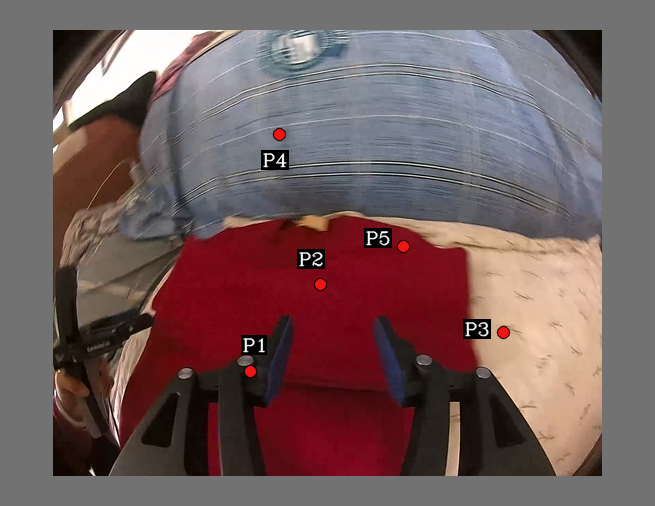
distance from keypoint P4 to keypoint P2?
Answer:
distance from keypoint P4 to keypoint P2 is roughly 23.1 cm
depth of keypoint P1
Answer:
Keypoint P1 has a depth from the camera of 6.7 cm.
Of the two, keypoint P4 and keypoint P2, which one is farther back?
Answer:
Between keypoint P4 and keypoint P2, the greater distance from the camera belongs to keypoint P4.
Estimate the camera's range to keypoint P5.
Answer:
In this image, the depth of keypoint P5 is roughly 20.0 cm.
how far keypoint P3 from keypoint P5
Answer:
The estimated distance from keypoint P5 to keypoint P3 is 12.8 cm.
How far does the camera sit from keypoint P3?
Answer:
Relative to the camera, keypoint P3 sits at a depth of 12.5 cm.
